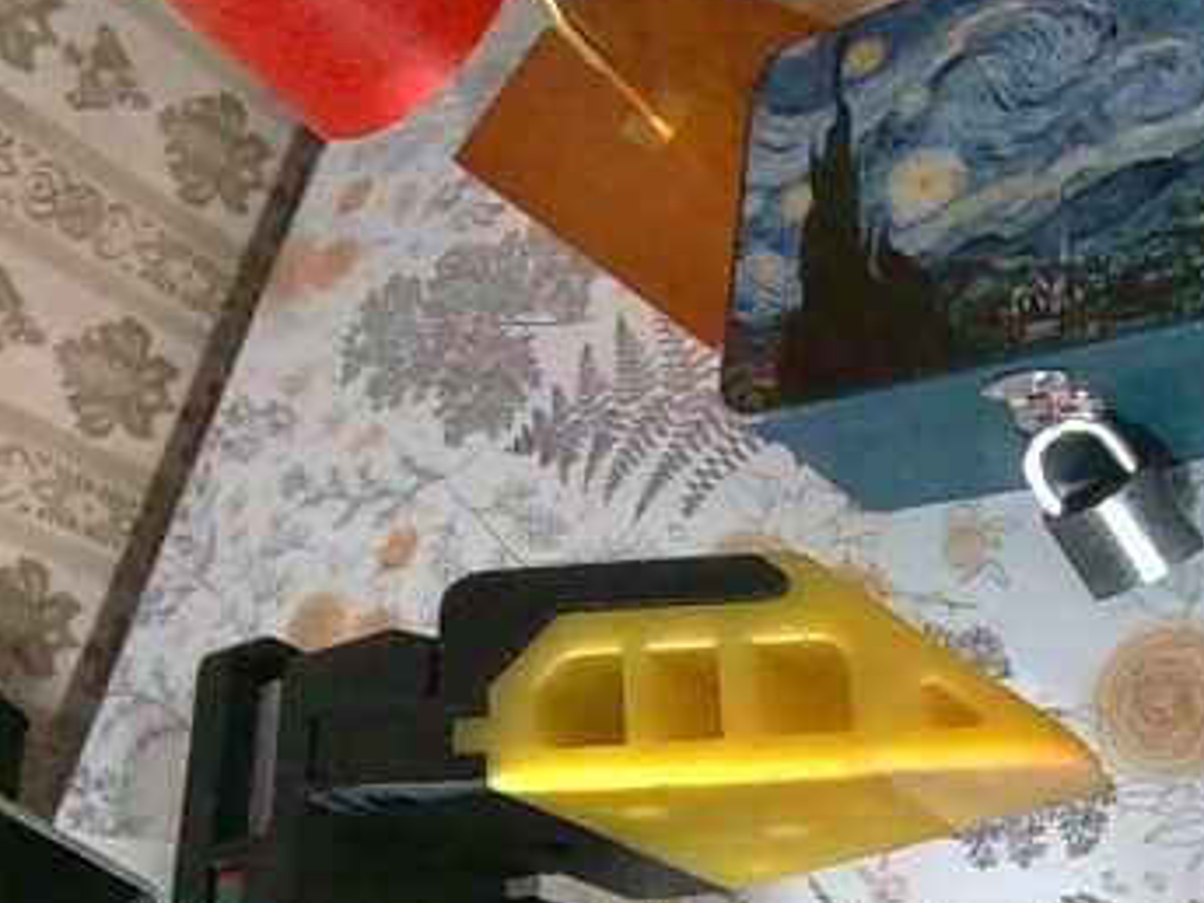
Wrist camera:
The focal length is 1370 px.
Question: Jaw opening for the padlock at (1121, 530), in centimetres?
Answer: About 3.1 centimetres.

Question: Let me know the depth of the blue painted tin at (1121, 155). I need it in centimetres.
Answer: About 33.1 centimetres from the camera.

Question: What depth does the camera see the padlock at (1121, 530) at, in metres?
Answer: About 0.354 metres from the camera.

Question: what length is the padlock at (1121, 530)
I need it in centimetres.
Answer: 5.0 centimetres, roughly.

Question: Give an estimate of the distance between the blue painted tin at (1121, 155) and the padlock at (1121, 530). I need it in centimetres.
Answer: Around 9.3 centimetres.

